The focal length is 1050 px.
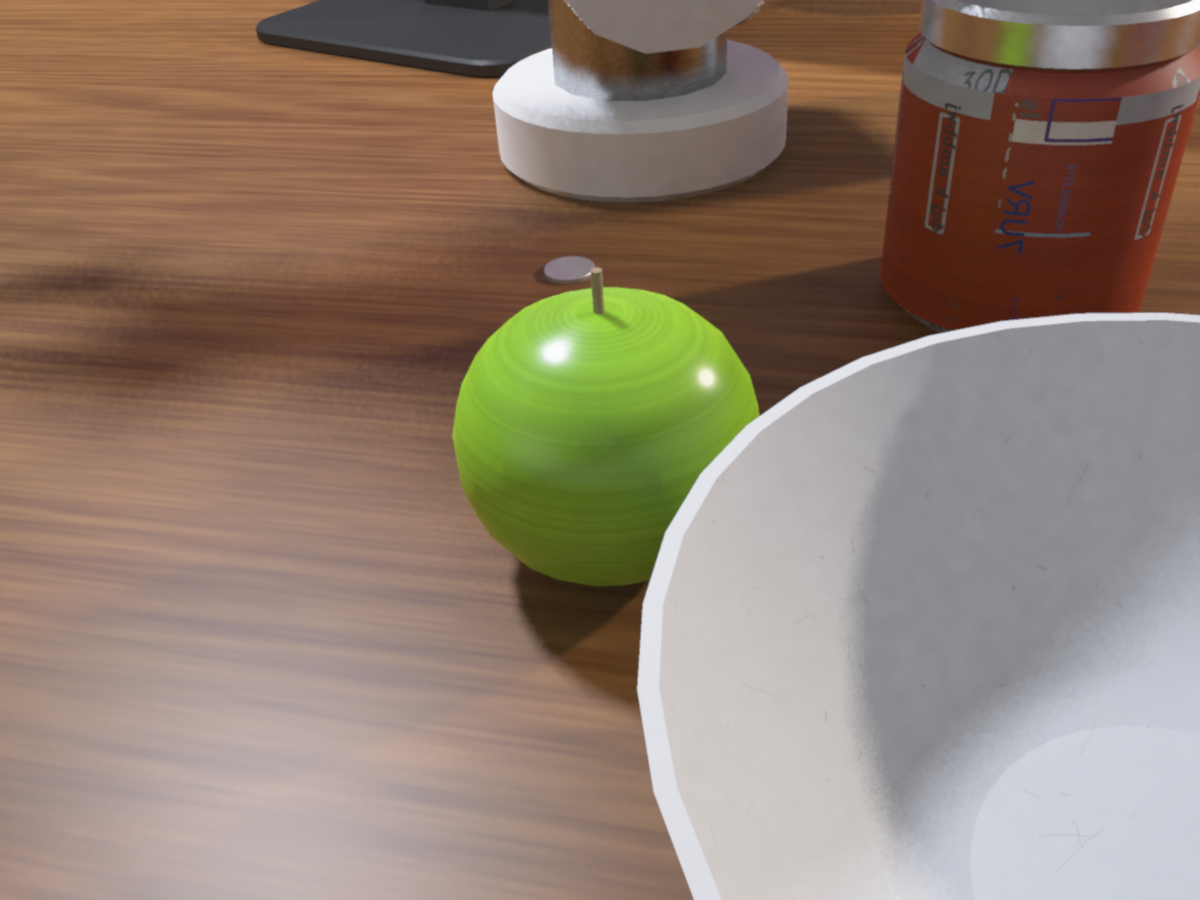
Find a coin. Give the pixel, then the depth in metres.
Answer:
(569, 270), 0.394 metres

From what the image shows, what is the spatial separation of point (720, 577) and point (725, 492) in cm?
1.5

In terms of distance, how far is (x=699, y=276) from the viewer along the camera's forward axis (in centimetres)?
38.9

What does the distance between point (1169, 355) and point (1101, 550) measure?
4.3 cm

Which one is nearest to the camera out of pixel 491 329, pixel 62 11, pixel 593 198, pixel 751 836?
pixel 751 836

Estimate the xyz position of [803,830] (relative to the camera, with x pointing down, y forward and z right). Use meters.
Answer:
(0.064, 0.178, 0.034)

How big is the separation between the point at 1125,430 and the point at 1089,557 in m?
0.028

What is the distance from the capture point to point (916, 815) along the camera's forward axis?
196mm

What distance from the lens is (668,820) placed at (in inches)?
5.10

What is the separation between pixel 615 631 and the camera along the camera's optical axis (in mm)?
247

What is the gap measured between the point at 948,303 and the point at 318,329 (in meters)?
0.214

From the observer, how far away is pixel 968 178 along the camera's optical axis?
308mm

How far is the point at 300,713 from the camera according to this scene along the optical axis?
23.3 cm

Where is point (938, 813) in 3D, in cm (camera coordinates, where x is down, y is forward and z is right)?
(6.8, 19.7, 6.3)

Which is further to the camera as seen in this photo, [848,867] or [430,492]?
[430,492]

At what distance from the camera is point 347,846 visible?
0.673 feet

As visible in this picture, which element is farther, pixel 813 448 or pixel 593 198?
pixel 593 198

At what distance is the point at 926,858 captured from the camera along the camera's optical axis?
19.0 centimetres
